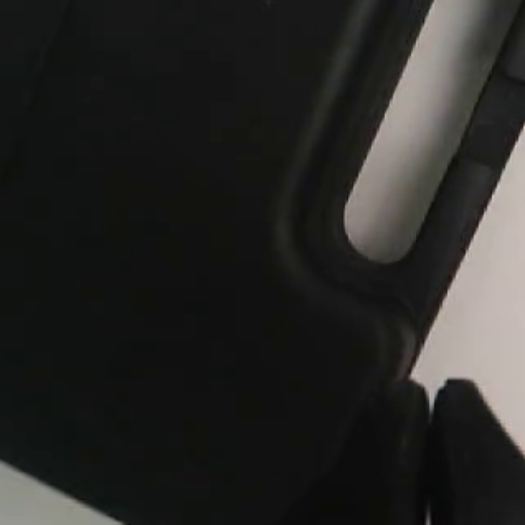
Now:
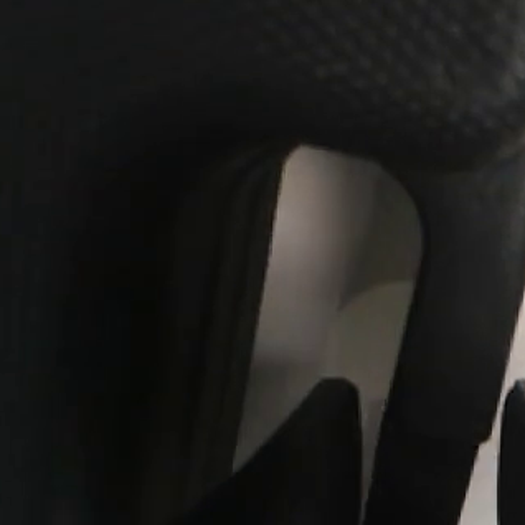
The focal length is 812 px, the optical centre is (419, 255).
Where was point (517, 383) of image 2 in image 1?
on the gripper
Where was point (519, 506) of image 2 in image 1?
on the gripper
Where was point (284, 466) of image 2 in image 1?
on the gripper
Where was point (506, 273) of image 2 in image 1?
out of view
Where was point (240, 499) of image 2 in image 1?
on the gripper
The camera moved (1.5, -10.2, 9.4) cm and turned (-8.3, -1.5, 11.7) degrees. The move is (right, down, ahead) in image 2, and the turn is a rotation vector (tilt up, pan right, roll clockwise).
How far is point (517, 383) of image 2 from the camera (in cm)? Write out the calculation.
Same point in image 1: it moves with the camera, so can't triangulate
Estimated depth ≈ 11.7 cm
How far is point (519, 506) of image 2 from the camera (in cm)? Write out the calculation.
Same point in image 1: it moves with the camera, so can't triangulate
Estimated depth ≈ 10.1 cm
